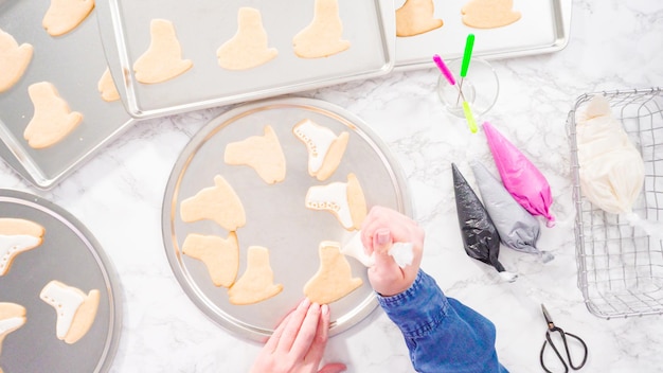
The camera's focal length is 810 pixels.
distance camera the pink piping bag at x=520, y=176 106.2cm.
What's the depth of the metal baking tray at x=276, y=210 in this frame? 108.8cm.
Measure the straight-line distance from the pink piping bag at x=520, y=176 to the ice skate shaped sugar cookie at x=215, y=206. 40.8cm.
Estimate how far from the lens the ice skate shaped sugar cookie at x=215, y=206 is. 108.5cm.
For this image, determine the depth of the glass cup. 107.5cm.
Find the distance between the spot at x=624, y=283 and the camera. 109.3cm.
